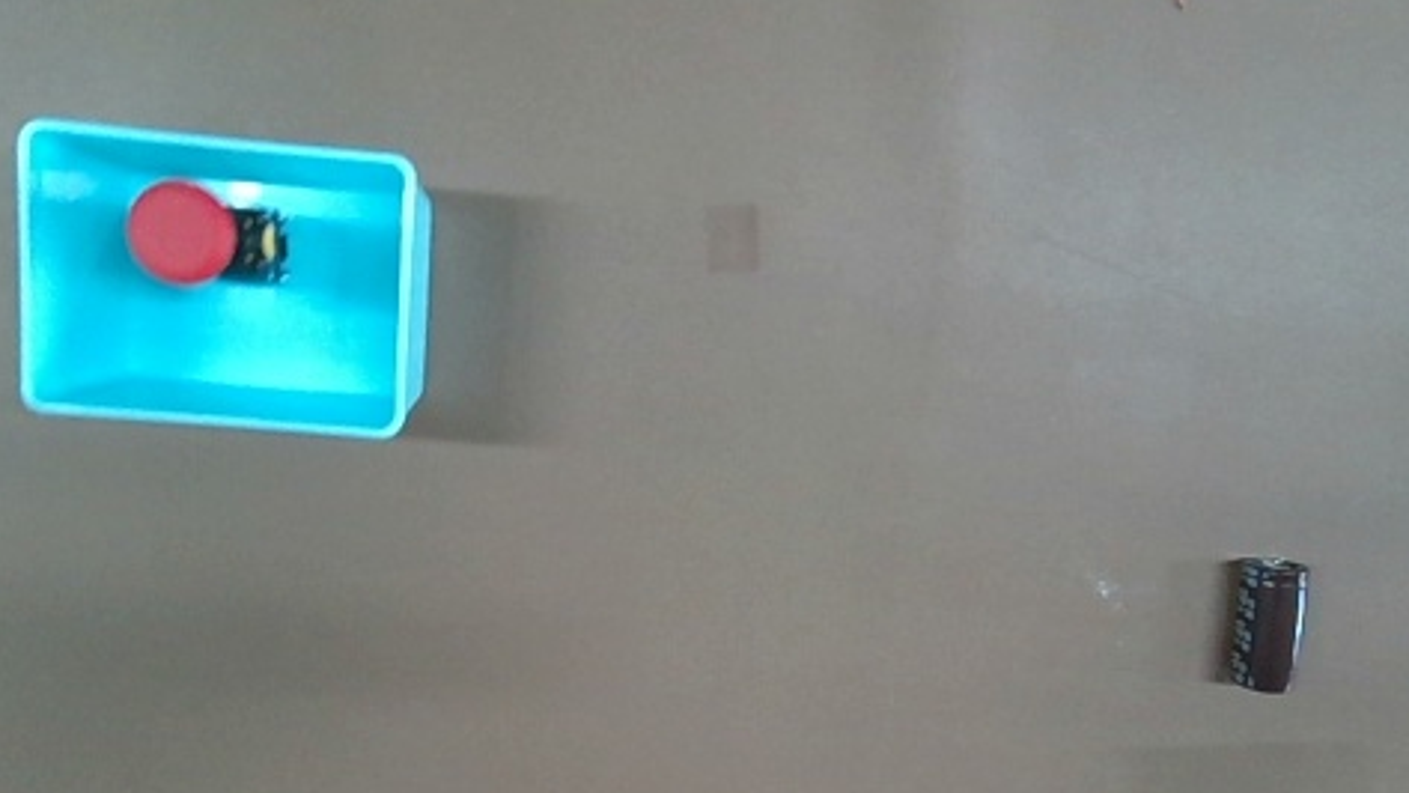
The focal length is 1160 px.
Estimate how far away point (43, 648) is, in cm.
52.5
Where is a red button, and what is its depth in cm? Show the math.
Position in the image: (177, 222)
Edge pixels: (129, 234), (236, 234)
Apparent size = 236 - 129 = 107 px
Actual size ≈ 3.8 cm
Distance = focal length * actual size / apparent size = 1160 * 3.8 / 107 = 41.2 cm
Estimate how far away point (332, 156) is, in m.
0.43
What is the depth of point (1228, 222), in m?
0.54
